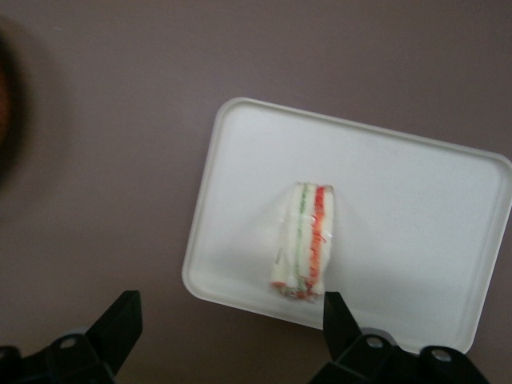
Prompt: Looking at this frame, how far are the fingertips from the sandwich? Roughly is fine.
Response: Around 0.21 m

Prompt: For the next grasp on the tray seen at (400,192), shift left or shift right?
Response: Right

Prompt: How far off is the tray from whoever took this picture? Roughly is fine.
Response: Around 0.39 m

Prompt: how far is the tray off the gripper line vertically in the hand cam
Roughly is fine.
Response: Up: 0.02 m

